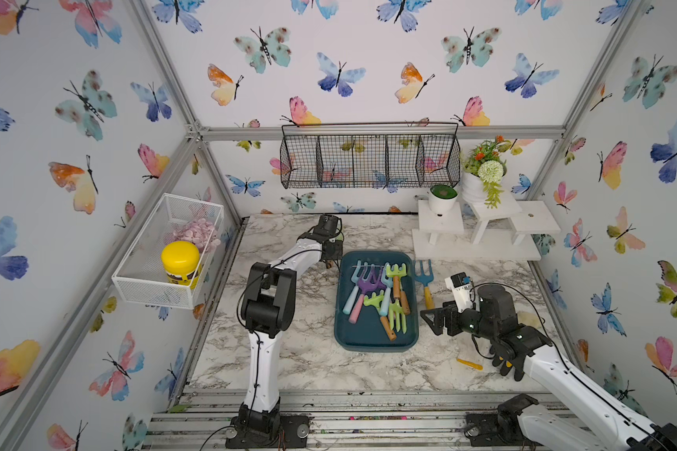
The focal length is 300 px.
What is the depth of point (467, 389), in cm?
82.2
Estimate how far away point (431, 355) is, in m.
0.88
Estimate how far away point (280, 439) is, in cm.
73.6
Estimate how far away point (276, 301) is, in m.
0.58
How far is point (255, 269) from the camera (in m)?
0.59
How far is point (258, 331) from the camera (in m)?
0.60
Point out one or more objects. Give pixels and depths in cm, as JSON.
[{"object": "teal fork yellow handle", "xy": [428, 297], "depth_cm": 98.4}, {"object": "teal plastic storage box", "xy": [384, 319], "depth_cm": 92.3}, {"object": "green rake wooden handle", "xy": [394, 271], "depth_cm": 104.5}, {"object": "aluminium base rail", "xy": [415, 421], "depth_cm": 78.0}]
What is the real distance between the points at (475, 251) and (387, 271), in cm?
35.1
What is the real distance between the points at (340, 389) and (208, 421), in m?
0.35
